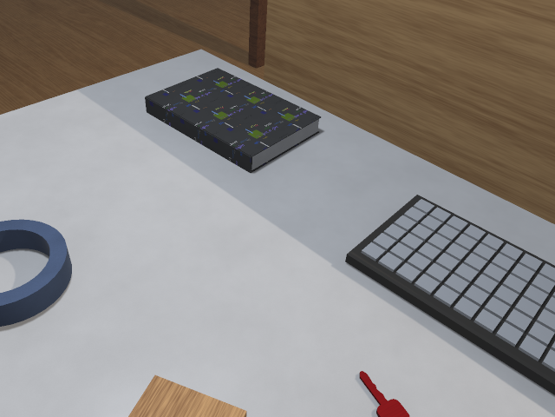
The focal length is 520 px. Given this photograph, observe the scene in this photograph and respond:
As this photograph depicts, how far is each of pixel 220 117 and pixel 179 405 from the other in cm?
40.5

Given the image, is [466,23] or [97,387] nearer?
[97,387]

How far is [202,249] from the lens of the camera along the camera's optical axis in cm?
49.6

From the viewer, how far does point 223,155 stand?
61.4 centimetres

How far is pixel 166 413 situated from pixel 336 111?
71.1 cm

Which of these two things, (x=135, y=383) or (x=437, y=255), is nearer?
(x=135, y=383)

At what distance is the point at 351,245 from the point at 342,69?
0.454m

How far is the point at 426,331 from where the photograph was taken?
438mm

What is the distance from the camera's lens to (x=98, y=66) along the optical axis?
96.67 inches

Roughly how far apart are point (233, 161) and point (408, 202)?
0.668 feet

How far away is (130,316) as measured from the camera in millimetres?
431

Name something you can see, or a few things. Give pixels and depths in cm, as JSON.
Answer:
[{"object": "book", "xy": [233, 118], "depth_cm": 64.2}]

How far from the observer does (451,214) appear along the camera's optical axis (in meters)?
0.539

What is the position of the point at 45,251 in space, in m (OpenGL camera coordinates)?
(-0.212, -0.039, -0.475)

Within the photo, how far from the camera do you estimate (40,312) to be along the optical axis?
42.8 centimetres

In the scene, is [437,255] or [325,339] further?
[437,255]

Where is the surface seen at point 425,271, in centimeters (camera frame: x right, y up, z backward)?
(13.5, -5.7, -47.3)

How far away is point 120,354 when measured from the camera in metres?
0.402
